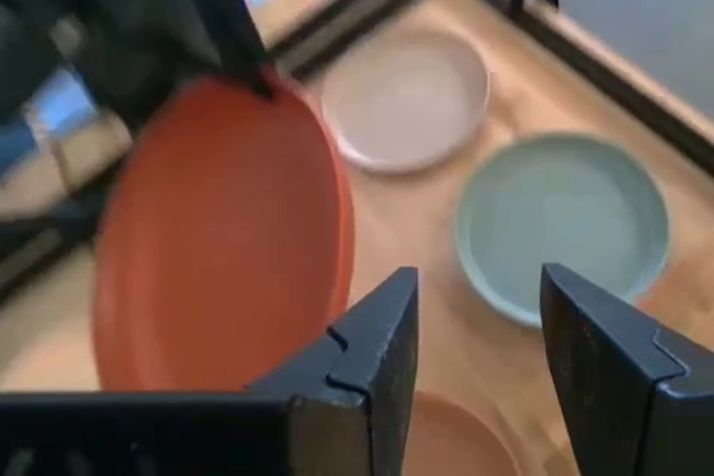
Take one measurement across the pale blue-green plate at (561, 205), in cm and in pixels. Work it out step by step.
Physical span: about 18.4 cm
Edge pixels: (459, 253), (661, 197)
Span in pixels = sqrt((661 - 459)^2 + (253 - 197)^2) = 210 px
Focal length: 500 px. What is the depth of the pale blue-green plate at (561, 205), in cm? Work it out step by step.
Distance = focal length * physical span / span in pixels = 500 * 18.4 / 210 = 43.8 cm
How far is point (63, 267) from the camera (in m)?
0.56
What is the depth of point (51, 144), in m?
0.64
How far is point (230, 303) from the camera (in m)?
0.25
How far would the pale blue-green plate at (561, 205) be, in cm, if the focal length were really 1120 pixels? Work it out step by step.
Distance = focal length * physical span / span in pixels = 1120 * 18.4 / 210 = 98.1 cm
